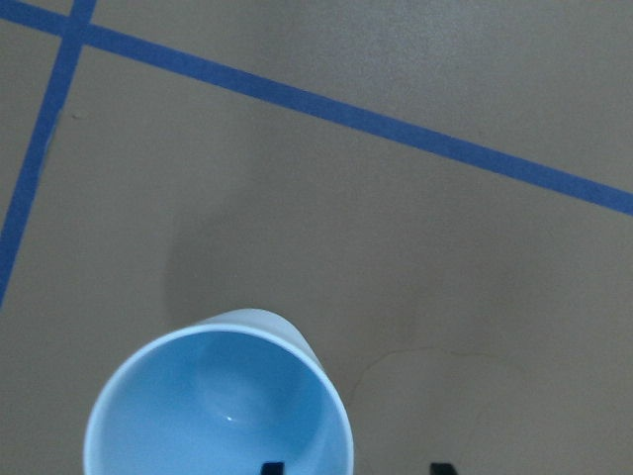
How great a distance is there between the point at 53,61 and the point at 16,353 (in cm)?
13.6

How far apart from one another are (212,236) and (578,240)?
0.570 ft

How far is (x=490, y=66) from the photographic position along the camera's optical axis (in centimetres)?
21.5

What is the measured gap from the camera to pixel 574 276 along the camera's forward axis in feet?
0.716

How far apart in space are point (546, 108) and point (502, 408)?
0.144 metres

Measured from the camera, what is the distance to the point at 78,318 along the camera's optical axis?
211 mm

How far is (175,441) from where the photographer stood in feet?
0.585

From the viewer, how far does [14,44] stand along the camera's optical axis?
20.8 centimetres

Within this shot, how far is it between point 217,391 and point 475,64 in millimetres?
195

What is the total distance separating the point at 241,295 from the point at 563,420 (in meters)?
0.166

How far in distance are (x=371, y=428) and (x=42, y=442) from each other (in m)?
0.154

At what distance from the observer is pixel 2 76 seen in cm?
20.8

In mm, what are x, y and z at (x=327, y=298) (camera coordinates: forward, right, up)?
(215, 5, -29)

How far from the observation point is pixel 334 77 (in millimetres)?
213

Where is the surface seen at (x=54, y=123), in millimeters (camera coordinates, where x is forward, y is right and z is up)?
(209, -120, 52)

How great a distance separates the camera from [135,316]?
21.2 cm

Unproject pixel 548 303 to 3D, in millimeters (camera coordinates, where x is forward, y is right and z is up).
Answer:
(218, 111, -32)

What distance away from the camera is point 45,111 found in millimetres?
209
